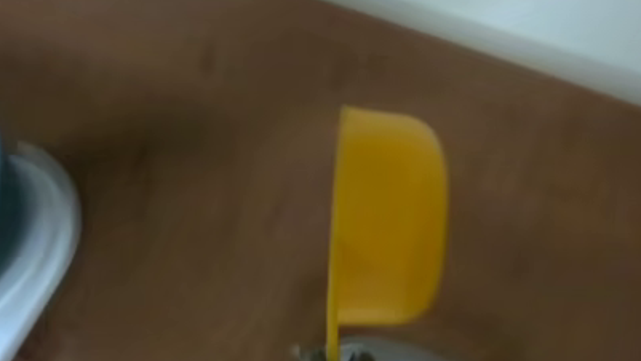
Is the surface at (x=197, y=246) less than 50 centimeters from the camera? Yes
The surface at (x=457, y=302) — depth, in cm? 36.6 centimeters
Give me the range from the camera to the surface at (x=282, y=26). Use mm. 477 millimeters
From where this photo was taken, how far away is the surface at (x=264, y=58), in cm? 46.4 centimeters
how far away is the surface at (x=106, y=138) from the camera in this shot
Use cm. 44.6 centimeters
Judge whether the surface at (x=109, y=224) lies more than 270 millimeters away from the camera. Yes
